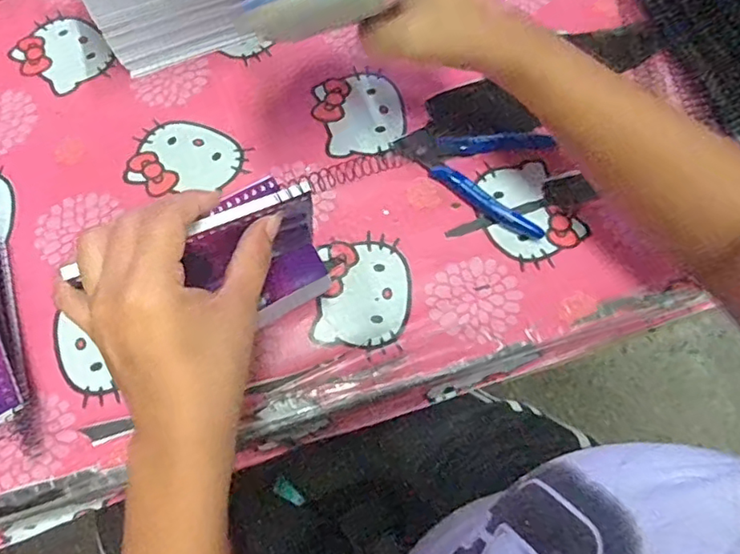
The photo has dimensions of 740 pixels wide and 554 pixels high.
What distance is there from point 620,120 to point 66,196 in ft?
1.29

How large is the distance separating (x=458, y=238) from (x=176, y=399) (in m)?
0.25

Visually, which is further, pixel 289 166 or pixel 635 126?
pixel 289 166

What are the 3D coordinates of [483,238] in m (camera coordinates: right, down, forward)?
(0.082, -0.031, 0.437)

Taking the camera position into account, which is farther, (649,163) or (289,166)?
(289,166)

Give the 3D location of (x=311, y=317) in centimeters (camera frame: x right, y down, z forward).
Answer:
(-4.4, 2.7, 40.9)

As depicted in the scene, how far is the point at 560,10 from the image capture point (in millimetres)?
516

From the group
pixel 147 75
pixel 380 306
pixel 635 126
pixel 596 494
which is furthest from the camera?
pixel 147 75

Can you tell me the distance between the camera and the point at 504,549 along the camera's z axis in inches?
9.38

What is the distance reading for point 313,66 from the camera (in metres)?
0.48

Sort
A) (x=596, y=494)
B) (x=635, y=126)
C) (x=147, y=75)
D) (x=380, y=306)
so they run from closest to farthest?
(x=596, y=494) → (x=635, y=126) → (x=380, y=306) → (x=147, y=75)

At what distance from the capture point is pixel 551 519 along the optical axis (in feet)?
0.77

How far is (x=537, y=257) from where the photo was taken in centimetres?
43.5

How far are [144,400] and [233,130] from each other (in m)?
0.27

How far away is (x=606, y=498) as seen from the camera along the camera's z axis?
0.742 ft

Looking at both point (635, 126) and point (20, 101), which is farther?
point (20, 101)

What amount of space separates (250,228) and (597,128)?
22.8 cm

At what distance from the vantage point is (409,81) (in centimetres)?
47.3

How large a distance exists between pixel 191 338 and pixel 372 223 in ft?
0.69

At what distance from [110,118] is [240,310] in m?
0.27

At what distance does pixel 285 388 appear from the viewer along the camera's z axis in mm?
390

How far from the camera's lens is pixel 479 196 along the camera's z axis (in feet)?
1.42

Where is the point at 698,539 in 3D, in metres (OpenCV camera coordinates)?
(0.099, 0.079, 0.196)
